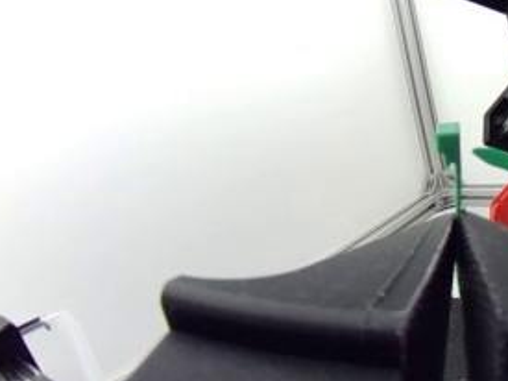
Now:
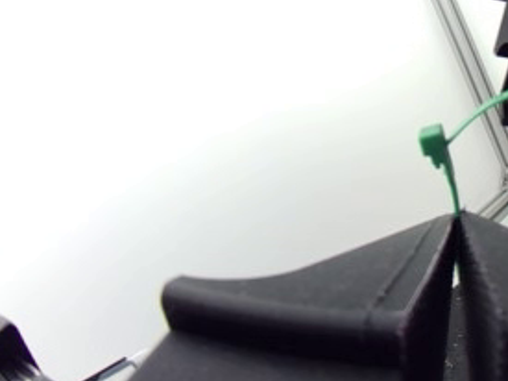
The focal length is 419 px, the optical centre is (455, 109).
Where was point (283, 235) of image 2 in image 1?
[206, 207]
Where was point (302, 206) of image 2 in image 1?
[228, 180]
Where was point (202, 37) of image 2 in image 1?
out of view
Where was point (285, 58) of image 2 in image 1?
[237, 25]
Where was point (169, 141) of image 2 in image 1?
[107, 90]
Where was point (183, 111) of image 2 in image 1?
[127, 62]
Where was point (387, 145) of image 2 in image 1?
[320, 131]
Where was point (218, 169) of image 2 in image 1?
[152, 128]
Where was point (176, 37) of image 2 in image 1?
out of view
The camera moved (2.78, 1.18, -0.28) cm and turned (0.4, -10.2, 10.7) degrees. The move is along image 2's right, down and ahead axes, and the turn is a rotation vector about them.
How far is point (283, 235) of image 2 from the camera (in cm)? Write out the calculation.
In image 1: (206, 207)
Lens distortion: too large to triangulate
Estimated depth ≈ 59.2 cm
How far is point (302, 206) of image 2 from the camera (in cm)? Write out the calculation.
In image 1: (228, 180)
Lens distortion: too large to triangulate
Estimated depth ≈ 62.9 cm
